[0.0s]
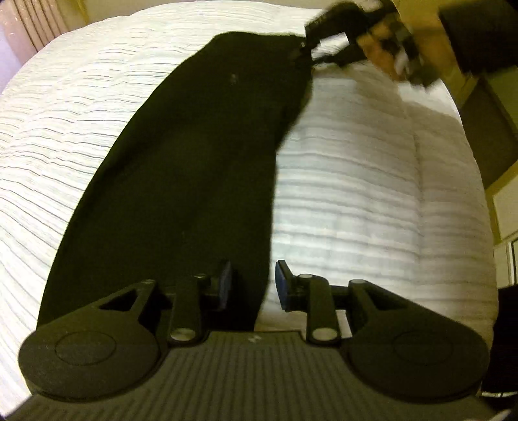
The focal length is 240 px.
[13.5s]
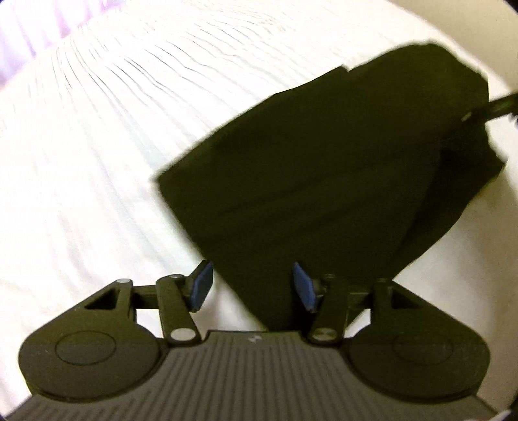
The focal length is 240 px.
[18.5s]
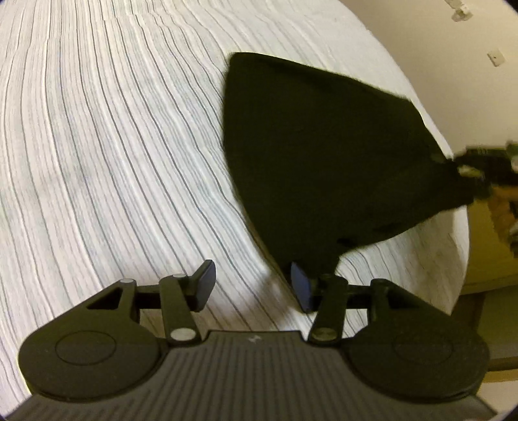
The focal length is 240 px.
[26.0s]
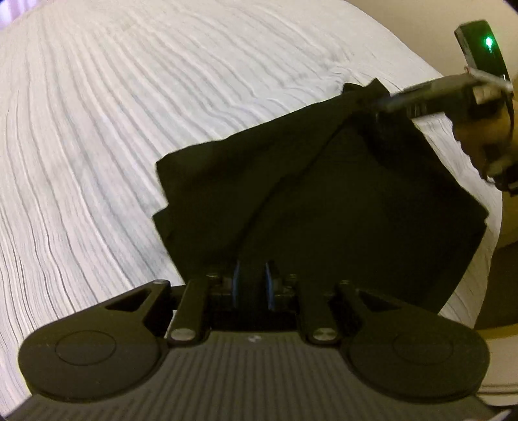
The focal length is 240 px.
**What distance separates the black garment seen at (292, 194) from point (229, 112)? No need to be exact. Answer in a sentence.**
It comes to 108 mm.

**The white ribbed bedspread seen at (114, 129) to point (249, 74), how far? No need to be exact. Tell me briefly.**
About 169 mm, straight-line.

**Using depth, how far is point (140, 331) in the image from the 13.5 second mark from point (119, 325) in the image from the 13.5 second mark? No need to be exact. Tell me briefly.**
roughly 8 mm

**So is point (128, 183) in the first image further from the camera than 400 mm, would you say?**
No.

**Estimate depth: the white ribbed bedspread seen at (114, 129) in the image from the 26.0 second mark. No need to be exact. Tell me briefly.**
215 mm from the camera.

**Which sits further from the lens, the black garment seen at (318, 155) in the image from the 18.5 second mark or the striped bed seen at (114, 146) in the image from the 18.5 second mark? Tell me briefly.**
the black garment

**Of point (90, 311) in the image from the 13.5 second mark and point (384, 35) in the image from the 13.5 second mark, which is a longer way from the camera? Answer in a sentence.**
Point (384, 35) in the image from the 13.5 second mark, it's more distant.

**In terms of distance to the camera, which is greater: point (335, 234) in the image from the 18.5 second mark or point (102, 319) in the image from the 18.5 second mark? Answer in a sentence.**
Point (335, 234) in the image from the 18.5 second mark is the more distant one.

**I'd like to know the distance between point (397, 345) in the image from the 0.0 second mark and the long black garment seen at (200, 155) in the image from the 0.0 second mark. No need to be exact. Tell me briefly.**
Straight line: 222 mm.

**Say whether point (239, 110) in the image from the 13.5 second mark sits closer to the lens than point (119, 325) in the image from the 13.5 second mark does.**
No.

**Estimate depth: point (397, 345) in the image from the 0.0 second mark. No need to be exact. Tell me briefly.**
Roughly 51 mm from the viewpoint.

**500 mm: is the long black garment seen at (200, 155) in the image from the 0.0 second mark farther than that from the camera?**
No.

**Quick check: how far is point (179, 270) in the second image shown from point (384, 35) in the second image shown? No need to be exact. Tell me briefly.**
Roughly 535 mm in a straight line.

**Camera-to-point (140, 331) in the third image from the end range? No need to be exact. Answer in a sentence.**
I'd estimate 60 mm.

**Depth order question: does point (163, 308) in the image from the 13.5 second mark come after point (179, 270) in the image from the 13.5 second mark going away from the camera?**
No.

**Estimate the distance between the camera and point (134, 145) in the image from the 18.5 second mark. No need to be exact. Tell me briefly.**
Roughly 184 mm from the viewpoint.

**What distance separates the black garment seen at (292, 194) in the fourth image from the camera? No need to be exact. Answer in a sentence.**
I'd say 209 mm.

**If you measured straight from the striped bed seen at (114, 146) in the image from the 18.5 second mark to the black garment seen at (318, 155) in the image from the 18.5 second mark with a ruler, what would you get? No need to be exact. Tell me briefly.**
Approximately 193 mm.

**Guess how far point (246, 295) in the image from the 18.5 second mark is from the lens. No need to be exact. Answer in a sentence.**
I'd say 187 mm.

